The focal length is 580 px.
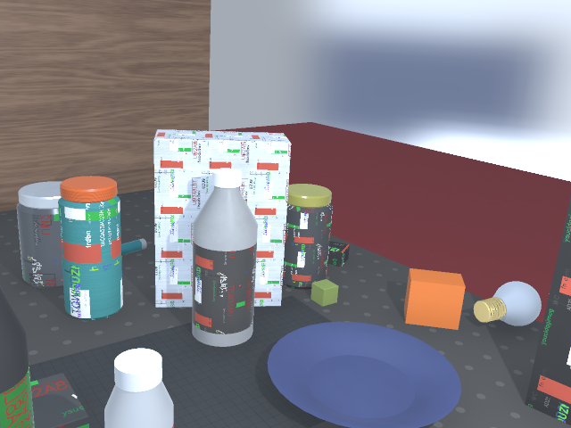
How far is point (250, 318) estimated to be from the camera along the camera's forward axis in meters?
0.63

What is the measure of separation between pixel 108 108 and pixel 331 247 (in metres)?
0.50

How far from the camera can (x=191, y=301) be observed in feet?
2.27

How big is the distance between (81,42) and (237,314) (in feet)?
2.05

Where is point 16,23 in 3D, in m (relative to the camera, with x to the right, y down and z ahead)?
(-0.426, -0.301, 0.913)

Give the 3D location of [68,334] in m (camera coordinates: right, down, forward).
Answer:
(-0.232, 0.129, 0.618)

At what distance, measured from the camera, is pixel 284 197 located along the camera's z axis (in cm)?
66.7

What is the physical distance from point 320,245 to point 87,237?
286 mm

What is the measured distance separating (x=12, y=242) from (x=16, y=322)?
1.831 feet

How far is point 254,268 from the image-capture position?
2.018 feet

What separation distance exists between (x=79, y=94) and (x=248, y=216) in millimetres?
567

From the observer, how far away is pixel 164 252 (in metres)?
0.67

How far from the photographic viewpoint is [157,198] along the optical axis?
64.6 centimetres

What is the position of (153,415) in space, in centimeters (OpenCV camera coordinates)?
(-8.3, 12.8, 36.6)

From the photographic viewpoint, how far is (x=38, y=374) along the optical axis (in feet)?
1.80

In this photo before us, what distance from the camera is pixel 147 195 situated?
3.654 ft

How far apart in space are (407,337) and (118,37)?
0.74m

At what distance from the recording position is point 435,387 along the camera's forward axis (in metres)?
0.55
